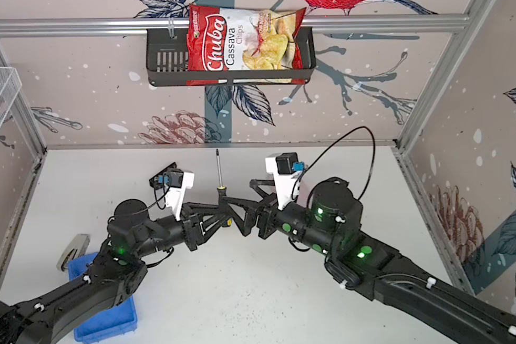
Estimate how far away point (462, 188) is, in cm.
99.8
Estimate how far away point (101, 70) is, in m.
1.07
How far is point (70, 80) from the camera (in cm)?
108.7
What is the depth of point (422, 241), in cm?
102.1
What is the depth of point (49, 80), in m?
1.09
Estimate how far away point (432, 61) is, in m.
1.05
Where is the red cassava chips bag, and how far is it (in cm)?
(219, 39), 89.2 cm
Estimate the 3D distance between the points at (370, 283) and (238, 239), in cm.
21.8
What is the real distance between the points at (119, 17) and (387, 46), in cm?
70.5
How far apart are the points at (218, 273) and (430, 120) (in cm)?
79.3
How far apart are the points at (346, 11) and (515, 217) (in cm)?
60.5
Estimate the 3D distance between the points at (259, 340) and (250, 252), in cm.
21.5
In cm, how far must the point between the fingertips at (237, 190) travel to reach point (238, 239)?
10.3
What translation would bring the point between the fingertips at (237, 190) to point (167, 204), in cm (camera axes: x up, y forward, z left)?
-2.5, -2.1, 13.0
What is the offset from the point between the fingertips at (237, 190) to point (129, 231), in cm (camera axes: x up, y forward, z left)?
-6.1, -11.5, 18.3
